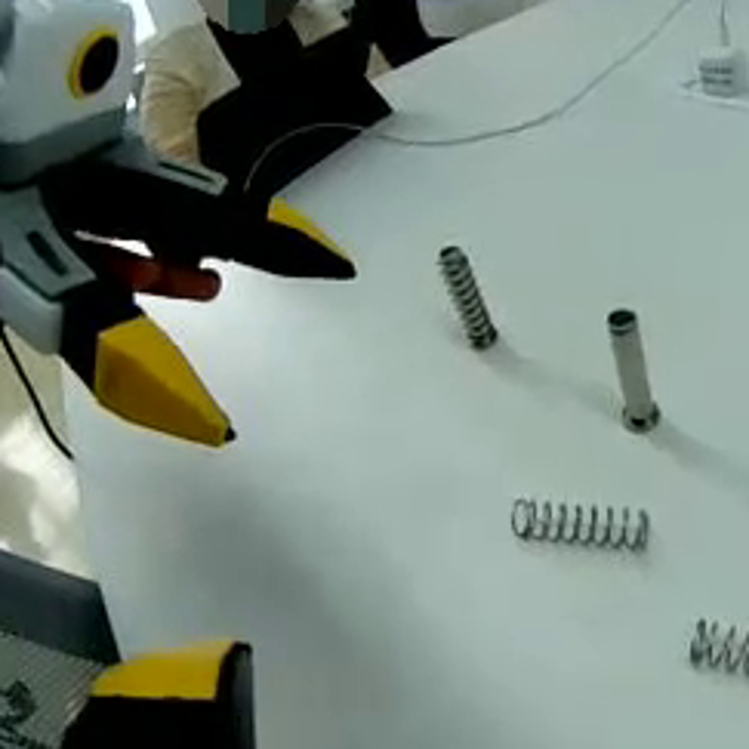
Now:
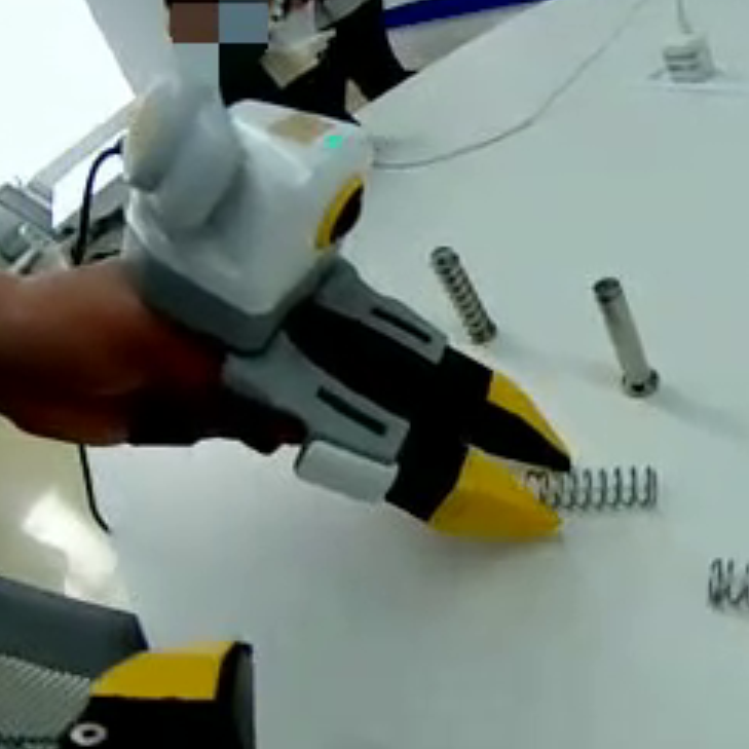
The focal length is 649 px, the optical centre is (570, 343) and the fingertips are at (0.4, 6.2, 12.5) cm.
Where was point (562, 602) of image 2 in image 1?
[542, 640]
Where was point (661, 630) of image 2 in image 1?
[639, 683]
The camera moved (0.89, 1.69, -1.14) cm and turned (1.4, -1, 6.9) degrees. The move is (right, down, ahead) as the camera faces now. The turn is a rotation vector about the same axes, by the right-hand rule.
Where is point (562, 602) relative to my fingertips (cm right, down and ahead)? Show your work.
Match in image 1: (542, 640)
Lens distortion: too large to triangulate
Depth ≈ 22.0 cm
Right of the camera ≈ -0.3 cm
Down from the camera ≈ 9.3 cm
Offset = (right, down, depth) - fingertips = (-0.3, 9.3, 22.0) - (0.4, 6.2, 12.5) = (-0.7, 3.1, 9.5) cm
Would closing now pinch that exact spot? no
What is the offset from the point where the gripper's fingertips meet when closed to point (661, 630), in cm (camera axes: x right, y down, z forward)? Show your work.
Match in image 1: (639, 683)
Lens distortion: too large to triangulate
Depth ≈ 20.1 cm
Right of the camera ≈ 3.0 cm
Down from the camera ≈ 9.6 cm
Offset = (right, down, depth) - fingertips = (3.0, 9.6, 20.1) - (0.4, 6.2, 12.5) = (2.6, 3.4, 7.6) cm
Would closing now pinch that exact spot? no
